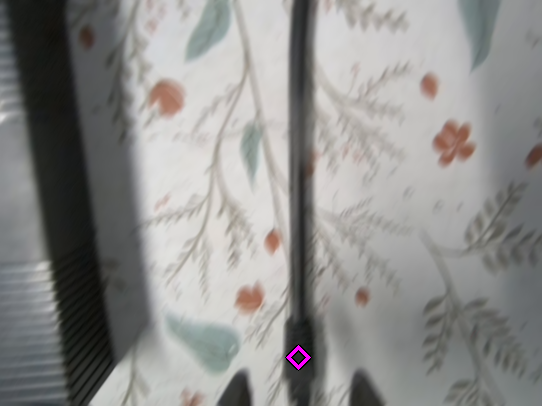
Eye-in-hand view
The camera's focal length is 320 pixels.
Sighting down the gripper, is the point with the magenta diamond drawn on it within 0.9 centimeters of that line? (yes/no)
No.
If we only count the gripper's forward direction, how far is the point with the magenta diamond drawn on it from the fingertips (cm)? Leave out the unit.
2.8
